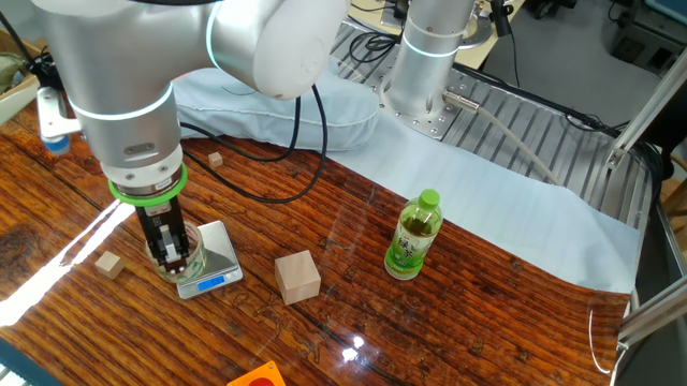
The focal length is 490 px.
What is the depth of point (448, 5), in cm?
92.8
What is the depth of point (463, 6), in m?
0.932
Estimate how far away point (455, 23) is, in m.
0.958
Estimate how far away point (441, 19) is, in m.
0.950
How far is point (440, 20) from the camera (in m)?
0.952
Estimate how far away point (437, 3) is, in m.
0.932
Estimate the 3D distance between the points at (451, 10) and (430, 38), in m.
0.070
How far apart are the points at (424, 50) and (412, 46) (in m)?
0.028
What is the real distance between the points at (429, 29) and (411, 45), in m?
0.062
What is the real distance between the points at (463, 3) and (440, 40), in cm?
8.4
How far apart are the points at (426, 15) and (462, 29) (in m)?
0.083
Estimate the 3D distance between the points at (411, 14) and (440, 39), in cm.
7.9
